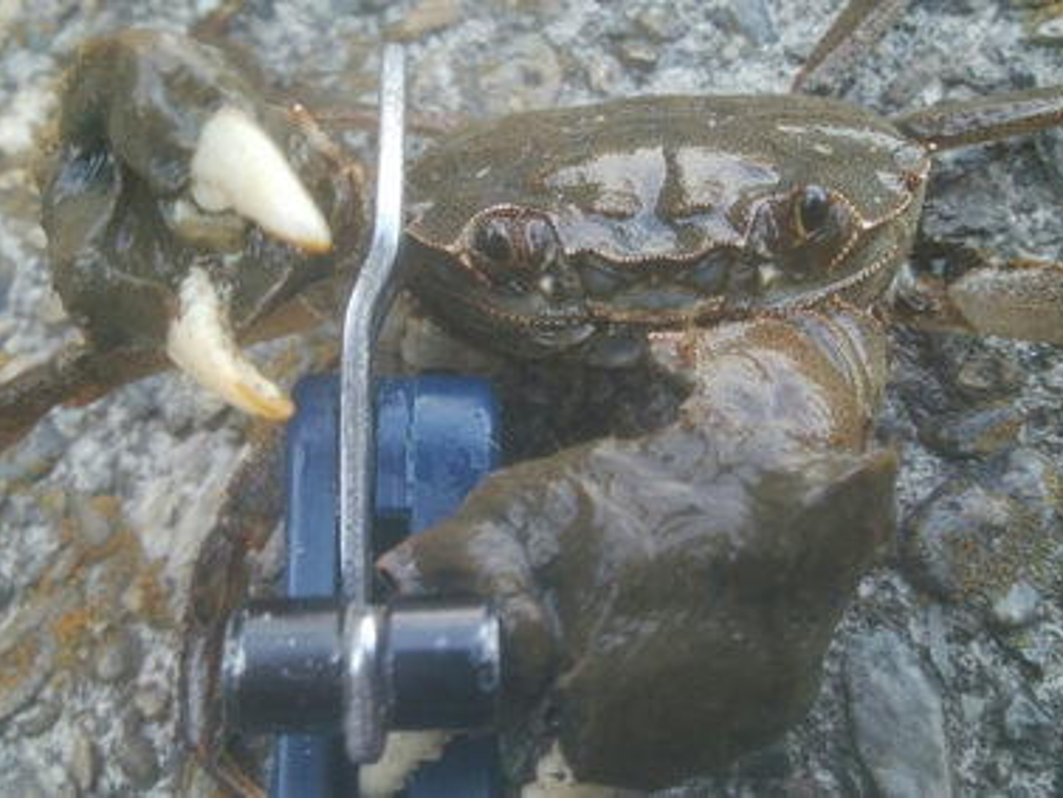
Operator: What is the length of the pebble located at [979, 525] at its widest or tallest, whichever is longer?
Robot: Approx. 0.021 m
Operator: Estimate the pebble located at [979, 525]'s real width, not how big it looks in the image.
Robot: Approx. 0.014 m
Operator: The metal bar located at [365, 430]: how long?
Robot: Approx. 0.068 m
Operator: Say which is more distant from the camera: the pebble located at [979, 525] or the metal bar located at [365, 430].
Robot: The pebble
